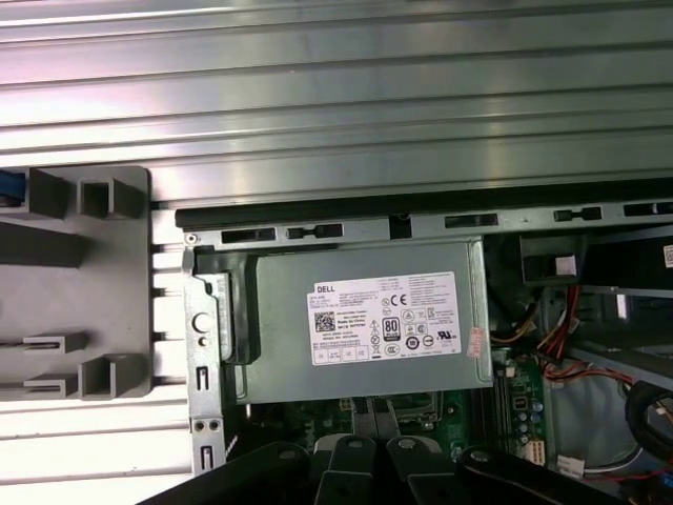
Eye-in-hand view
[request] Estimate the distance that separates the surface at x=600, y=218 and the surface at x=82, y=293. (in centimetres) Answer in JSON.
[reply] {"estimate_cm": 39.9}
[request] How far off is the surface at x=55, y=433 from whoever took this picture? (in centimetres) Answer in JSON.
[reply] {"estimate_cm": 37.2}
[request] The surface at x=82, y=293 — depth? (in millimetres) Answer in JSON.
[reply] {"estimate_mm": 369}
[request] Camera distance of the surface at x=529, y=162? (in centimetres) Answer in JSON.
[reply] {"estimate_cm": 37.7}
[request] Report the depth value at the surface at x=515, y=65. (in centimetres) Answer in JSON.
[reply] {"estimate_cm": 38.1}
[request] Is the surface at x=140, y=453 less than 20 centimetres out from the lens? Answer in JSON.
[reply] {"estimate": false}
